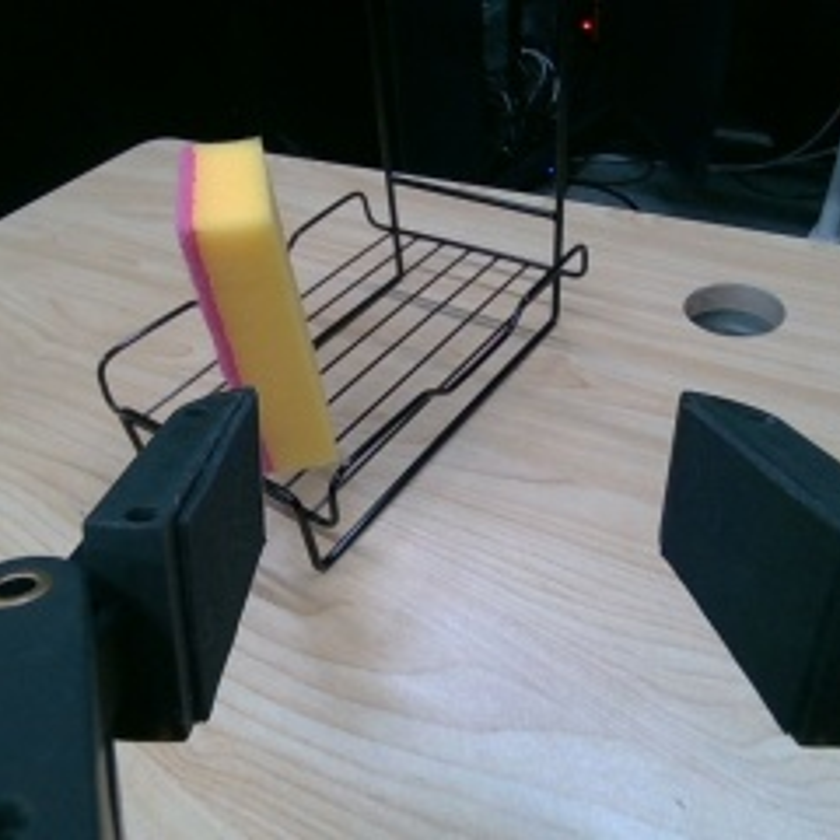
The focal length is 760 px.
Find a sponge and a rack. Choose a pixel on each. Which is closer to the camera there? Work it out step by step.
Sponge: pixel (229, 232), depth ≈ 23.0 cm
Rack: pixel (432, 306), depth ≈ 43.9 cm
Compare the depths: 23.0 < 43.9
Closer to the camera: sponge
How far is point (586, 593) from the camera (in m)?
0.283
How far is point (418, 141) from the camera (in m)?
1.574
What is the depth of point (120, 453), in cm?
37.9
